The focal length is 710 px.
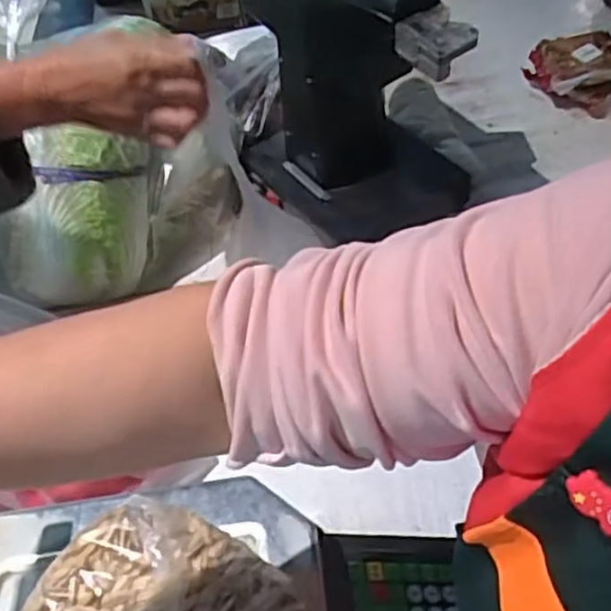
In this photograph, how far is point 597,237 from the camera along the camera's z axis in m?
0.251

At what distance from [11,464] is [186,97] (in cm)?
32.3

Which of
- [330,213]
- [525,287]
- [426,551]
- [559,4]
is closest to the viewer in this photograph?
[525,287]

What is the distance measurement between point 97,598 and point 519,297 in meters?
0.367

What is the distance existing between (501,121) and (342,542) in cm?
67.3

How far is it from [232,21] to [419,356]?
2.550 m

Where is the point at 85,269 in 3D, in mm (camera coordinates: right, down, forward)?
(-259, -44, 849)

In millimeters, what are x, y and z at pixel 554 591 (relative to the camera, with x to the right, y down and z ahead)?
(100, 114, 284)

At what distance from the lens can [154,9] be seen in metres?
2.685

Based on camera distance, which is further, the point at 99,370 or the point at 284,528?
the point at 284,528

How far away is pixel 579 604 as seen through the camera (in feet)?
0.898

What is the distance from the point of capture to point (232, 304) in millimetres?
330

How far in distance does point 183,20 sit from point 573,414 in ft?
8.911

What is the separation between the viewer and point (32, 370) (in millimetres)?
329

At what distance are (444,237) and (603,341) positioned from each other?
0.095 m

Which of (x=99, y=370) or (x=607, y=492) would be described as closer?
(x=607, y=492)

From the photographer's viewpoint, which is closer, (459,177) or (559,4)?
(459,177)

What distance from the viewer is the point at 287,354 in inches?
12.14

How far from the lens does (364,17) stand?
0.643 metres

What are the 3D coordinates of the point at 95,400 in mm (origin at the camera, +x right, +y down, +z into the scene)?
(-95, 43, 330)

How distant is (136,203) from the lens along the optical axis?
85.6 centimetres

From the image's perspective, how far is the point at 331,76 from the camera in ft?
2.530

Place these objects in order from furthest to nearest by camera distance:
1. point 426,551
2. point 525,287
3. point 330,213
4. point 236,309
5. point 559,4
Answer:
1. point 559,4
2. point 330,213
3. point 426,551
4. point 236,309
5. point 525,287
